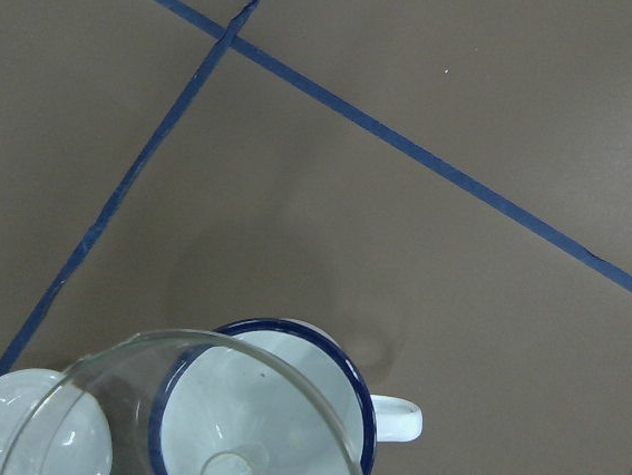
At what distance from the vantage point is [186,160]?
0.369m

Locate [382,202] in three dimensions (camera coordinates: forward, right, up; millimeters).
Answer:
(361, 47, 25)

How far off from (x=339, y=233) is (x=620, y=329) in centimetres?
20.2

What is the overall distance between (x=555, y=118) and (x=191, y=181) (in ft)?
0.856

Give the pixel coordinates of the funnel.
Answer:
(113, 401)

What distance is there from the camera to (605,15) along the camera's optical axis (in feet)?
1.208

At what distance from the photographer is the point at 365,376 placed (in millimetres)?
351

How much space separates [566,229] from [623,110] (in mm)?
95

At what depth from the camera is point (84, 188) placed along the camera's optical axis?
0.370m

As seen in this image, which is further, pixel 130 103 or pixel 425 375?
pixel 130 103

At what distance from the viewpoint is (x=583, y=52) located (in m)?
0.366

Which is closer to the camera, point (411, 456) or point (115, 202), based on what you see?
point (411, 456)

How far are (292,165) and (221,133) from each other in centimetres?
5.6

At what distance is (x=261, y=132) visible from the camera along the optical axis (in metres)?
0.369

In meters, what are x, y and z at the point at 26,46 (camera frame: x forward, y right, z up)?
(0.382, -0.212, 0.140)

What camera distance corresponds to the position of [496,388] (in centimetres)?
34.8

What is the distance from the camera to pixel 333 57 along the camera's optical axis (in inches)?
14.66
